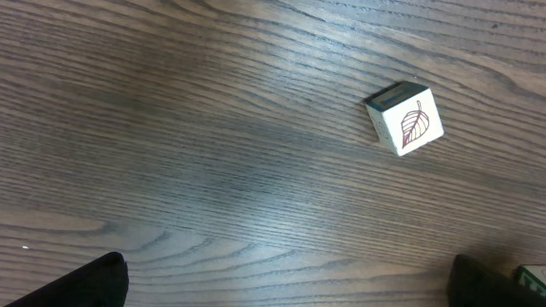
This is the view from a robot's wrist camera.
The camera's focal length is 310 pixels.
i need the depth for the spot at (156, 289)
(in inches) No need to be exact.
9 inches
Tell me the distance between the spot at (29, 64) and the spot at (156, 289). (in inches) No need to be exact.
7 inches
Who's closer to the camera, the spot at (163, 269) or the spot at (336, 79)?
The spot at (336, 79)
